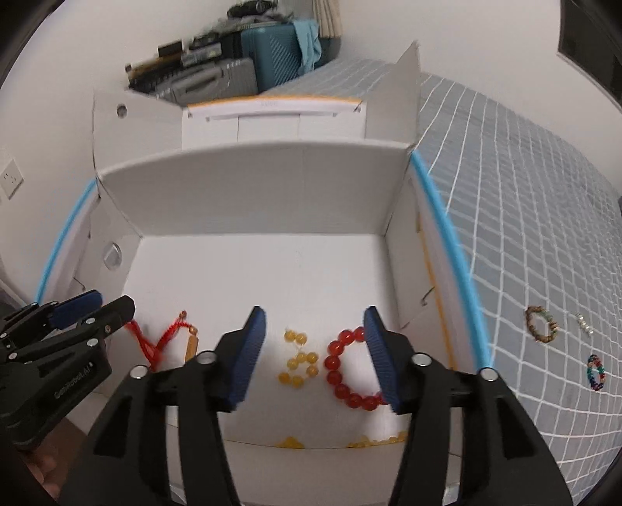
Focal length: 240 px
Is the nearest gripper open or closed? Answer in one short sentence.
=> The gripper is open.
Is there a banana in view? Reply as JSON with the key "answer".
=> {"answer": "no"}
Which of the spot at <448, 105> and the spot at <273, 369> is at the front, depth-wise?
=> The spot at <273, 369> is closer to the camera.
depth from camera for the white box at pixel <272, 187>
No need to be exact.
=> About 9 inches from the camera.
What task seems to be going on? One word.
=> Sorting
